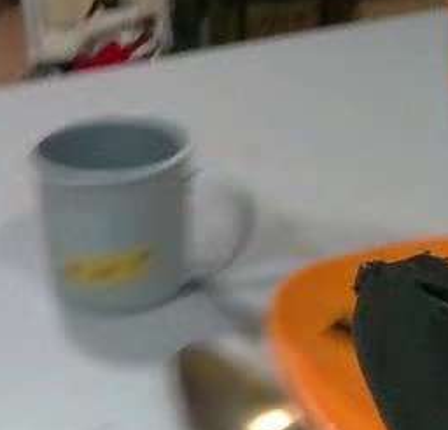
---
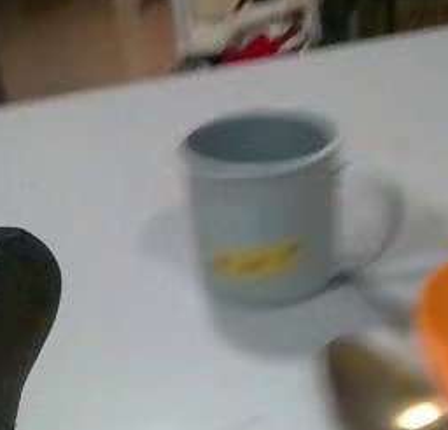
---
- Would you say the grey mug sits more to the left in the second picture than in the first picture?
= no
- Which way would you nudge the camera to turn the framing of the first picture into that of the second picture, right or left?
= left
